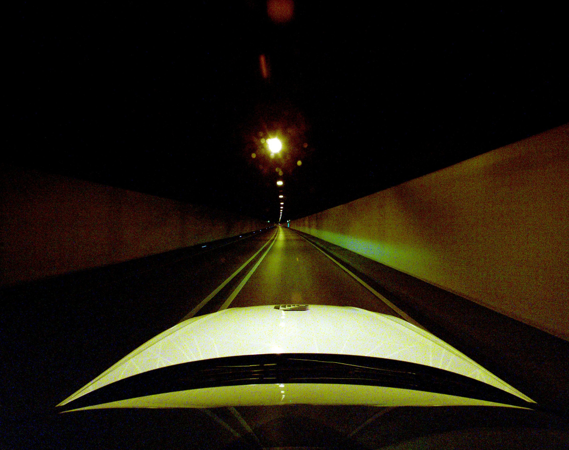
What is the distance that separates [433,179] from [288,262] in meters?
5.56

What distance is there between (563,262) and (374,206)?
227 inches

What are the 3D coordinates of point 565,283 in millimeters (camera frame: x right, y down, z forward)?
(3331, 705, 2561)

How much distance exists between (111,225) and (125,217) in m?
0.70

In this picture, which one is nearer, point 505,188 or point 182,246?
point 505,188

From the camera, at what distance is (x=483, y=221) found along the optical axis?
3661mm

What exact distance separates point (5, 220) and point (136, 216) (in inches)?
158

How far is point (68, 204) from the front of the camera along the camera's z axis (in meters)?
5.97

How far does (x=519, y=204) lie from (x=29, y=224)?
32.1 ft

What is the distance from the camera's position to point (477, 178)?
3.81 metres

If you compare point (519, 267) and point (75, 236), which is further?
point (75, 236)

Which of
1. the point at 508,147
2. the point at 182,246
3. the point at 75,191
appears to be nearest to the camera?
the point at 508,147

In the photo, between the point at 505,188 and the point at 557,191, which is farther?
the point at 505,188

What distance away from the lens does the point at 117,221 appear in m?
7.65

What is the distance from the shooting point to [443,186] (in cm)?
463

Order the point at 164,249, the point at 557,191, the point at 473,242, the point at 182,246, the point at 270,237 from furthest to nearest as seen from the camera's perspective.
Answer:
the point at 270,237 > the point at 182,246 > the point at 164,249 > the point at 473,242 > the point at 557,191

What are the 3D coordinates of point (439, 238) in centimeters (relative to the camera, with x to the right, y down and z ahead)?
(335, 32, 472)

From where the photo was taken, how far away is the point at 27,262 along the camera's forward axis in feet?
16.6

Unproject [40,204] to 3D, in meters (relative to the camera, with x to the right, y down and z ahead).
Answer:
(-6.16, -0.47, 5.30)

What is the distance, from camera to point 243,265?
26.3 ft

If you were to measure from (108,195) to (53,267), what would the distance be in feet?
8.80

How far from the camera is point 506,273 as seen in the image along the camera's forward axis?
3238mm

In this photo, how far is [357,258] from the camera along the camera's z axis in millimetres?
8361
